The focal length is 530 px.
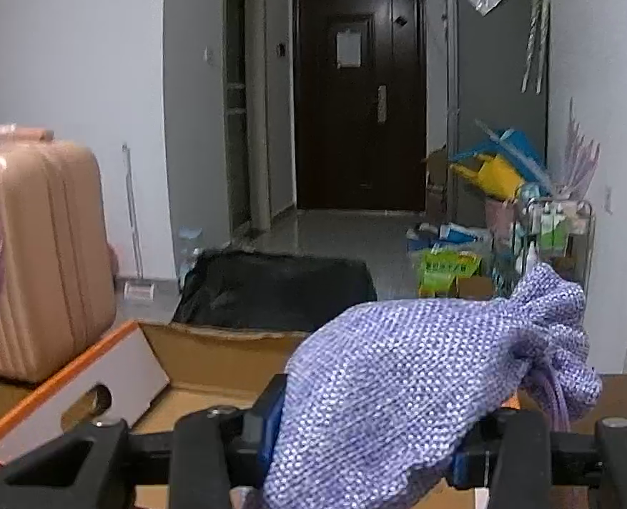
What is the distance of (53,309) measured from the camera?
0.478 m

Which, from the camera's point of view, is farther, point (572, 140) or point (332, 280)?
point (572, 140)

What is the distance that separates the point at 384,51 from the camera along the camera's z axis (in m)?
4.471

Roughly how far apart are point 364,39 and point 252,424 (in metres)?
4.815

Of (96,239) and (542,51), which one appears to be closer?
(96,239)

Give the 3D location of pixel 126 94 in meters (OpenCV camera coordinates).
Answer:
(-1.030, -0.866, 2.699)

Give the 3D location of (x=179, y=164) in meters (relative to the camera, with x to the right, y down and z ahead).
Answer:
(-0.760, -0.502, 2.910)

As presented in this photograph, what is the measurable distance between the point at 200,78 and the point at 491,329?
10.670ft

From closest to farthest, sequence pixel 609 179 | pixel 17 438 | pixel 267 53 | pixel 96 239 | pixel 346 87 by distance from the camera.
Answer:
1. pixel 17 438
2. pixel 96 239
3. pixel 609 179
4. pixel 267 53
5. pixel 346 87

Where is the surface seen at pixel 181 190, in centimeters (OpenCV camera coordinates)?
(-75.8, -36.4, 297.1)

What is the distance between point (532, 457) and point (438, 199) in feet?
14.385

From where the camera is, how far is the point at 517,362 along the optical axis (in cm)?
11.5

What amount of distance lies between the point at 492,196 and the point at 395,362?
256.4 centimetres

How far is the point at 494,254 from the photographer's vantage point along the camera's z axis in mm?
2509

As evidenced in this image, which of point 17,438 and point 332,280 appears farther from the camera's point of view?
point 332,280

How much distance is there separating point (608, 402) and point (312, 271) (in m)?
0.878

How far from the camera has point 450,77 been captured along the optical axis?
273.2 cm

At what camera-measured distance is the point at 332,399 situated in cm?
10.1

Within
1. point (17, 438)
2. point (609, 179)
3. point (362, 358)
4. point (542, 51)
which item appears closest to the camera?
point (362, 358)

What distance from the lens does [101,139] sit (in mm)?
2804

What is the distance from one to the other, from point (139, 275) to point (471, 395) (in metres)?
3.088

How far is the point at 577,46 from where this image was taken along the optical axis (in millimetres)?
1930

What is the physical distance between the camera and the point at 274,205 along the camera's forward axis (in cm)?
461.6
